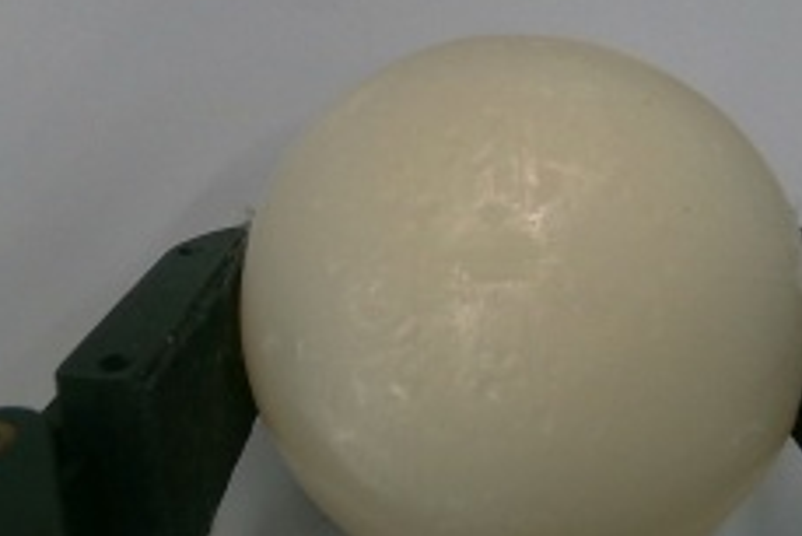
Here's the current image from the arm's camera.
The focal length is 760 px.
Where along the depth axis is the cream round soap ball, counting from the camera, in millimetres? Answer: It's roughly 70 millimeters from the lens.
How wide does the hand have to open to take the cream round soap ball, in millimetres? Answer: I'd put it at 57 millimeters.
